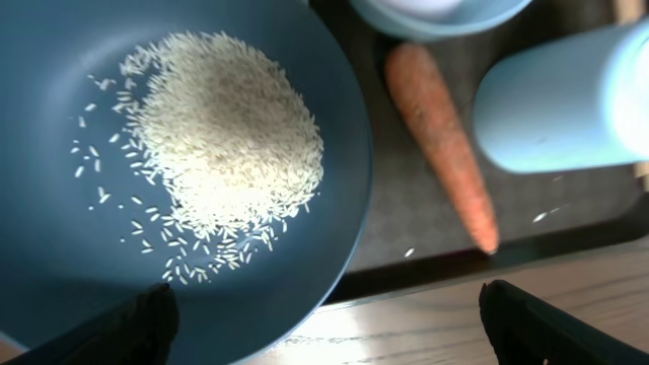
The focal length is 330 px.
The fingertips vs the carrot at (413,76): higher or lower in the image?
lower
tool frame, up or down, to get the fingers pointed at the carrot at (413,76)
up
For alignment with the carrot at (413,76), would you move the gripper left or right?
right
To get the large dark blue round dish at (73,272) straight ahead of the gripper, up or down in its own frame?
down
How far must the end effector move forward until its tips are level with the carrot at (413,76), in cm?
10.9
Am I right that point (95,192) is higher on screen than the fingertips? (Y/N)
Y
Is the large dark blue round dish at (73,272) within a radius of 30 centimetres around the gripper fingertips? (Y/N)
Y
